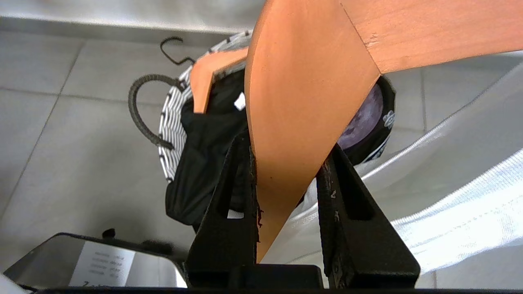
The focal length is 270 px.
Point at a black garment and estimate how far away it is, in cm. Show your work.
Pixel: (213, 128)
Endpoints: (194, 224), (222, 79)
Span in the image = √((222 − 194)² + (224 − 79)²) = 148 px
True span ≈ 25.5 cm
Depth = focal length × true span ÷ span in the image = 270 × 25.5 ÷ 148 = 46.5 cm
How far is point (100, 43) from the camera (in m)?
0.956
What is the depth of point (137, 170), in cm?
78.7
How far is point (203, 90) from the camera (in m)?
0.460
